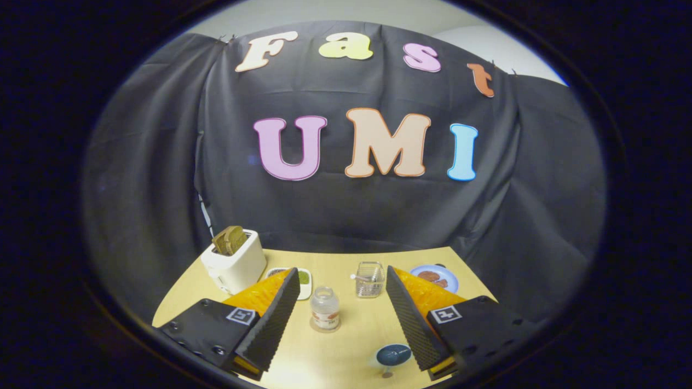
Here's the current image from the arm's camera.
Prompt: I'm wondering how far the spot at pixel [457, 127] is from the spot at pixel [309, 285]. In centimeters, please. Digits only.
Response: 94.2

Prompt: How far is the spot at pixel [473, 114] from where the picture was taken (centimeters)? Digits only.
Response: 63.6

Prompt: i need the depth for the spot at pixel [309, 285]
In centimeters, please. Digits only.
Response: 46.8

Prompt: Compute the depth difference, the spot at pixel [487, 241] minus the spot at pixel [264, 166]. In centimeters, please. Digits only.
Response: 13.6

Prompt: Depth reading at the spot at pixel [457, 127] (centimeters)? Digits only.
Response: 65.9

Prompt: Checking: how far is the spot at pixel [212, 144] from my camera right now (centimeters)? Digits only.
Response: 60.1

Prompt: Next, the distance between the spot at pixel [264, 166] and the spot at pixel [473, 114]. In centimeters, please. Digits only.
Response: 102.0

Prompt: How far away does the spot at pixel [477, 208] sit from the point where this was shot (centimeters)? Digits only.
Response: 77.0

